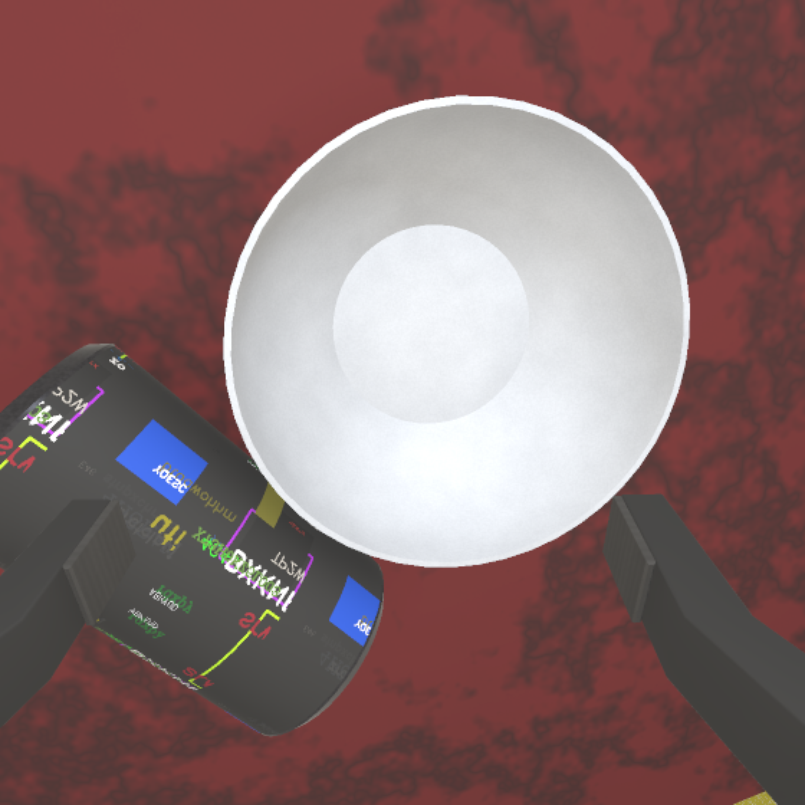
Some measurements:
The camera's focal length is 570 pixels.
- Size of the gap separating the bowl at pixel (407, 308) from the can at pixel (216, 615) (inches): 0.3
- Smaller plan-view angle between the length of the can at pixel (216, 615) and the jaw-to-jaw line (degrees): 47
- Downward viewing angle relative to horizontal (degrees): 71
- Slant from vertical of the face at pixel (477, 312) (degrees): 90
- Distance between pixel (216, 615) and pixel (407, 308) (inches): 4.5
